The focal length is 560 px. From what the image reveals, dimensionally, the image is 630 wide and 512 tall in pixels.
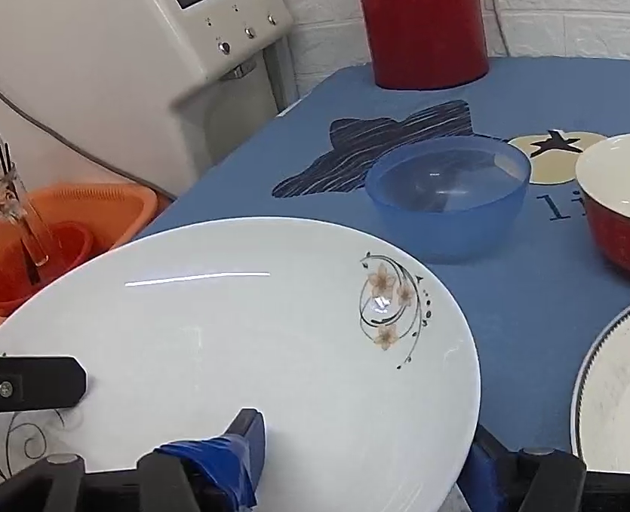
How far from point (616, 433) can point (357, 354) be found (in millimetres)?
117

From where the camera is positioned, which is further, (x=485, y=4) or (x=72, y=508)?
(x=485, y=4)

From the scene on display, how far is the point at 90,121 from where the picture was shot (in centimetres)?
69.9

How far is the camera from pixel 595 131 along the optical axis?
438 mm

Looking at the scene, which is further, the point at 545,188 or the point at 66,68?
the point at 66,68

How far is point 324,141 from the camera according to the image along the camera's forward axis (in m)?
0.536

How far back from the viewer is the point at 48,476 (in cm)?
8.0

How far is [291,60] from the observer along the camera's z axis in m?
0.798

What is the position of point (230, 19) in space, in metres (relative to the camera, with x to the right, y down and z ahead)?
(-0.105, -0.284, 0.634)

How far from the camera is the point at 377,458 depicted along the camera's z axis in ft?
0.460

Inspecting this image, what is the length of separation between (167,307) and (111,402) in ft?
0.129

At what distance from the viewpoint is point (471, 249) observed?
0.325 metres

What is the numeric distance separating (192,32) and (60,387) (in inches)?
20.21

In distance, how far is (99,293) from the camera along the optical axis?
0.638ft

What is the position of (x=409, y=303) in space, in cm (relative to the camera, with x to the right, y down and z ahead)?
(2.7, 1.4, 16.1)

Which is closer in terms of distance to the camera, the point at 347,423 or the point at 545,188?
the point at 347,423

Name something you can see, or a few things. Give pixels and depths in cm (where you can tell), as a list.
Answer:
- large white floral plate (248,345): 18.3 cm
- blue bowl (448,198)

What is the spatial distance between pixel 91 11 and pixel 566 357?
613mm
